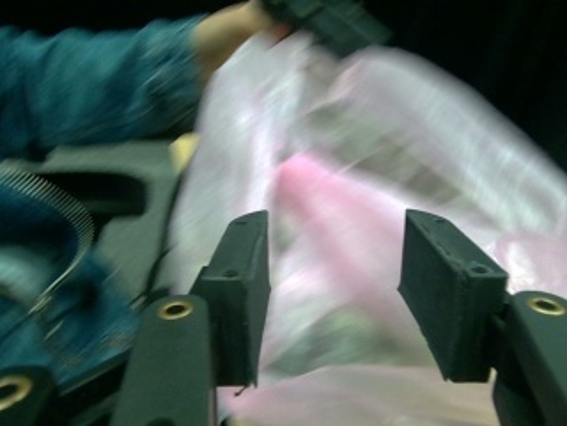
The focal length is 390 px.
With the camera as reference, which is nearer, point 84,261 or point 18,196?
point 18,196

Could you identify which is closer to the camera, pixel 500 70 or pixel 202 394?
pixel 202 394

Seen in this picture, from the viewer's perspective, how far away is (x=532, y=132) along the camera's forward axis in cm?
155.6

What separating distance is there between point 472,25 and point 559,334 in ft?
5.980

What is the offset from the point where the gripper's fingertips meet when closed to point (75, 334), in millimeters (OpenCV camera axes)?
(-166, 82, 176)

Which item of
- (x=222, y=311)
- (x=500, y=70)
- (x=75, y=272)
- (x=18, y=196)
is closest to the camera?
(x=222, y=311)

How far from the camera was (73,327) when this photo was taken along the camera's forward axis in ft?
0.945

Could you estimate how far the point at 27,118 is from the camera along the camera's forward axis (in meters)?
0.385

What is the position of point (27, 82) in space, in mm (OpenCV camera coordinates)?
(-240, -123, 373)

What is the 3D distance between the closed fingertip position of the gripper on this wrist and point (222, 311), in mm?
47

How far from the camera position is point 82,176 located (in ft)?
1.636

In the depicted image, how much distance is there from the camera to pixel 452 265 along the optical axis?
0.075 metres

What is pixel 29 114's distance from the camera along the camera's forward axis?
38.3 centimetres

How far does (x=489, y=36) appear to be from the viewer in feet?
4.886

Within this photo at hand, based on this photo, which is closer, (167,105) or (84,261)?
(84,261)

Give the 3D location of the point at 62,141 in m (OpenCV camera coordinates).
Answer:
(-0.223, -0.073, 0.401)

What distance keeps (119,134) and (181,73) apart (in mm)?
96

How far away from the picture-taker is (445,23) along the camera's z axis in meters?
1.542

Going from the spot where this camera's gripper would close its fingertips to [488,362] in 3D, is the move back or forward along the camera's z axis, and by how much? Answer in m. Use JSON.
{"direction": "back", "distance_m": 0.038}

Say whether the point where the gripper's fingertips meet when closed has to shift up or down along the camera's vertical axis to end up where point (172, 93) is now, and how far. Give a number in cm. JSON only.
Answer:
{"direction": "up", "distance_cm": 11.6}

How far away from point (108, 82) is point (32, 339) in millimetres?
226

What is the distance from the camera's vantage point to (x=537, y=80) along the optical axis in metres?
1.470

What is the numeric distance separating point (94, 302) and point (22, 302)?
0.232ft

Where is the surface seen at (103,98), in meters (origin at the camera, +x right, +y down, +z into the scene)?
(-0.166, -0.106, 0.365)

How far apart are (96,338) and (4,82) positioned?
26.0cm

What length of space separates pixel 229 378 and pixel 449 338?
0.045 meters

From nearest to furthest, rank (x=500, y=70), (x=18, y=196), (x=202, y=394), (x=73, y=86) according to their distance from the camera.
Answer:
(x=202, y=394)
(x=18, y=196)
(x=73, y=86)
(x=500, y=70)
